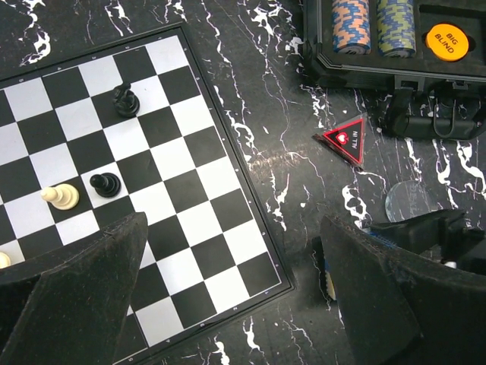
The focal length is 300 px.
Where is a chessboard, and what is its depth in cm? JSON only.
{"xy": [152, 175], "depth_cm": 29.8}
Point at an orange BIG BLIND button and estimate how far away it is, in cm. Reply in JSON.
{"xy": [445, 40], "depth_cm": 34.4}
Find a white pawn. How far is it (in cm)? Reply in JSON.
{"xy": [61, 196], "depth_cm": 25.8}
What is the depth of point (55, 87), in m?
0.29
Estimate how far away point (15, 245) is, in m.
0.27
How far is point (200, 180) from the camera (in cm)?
30.5
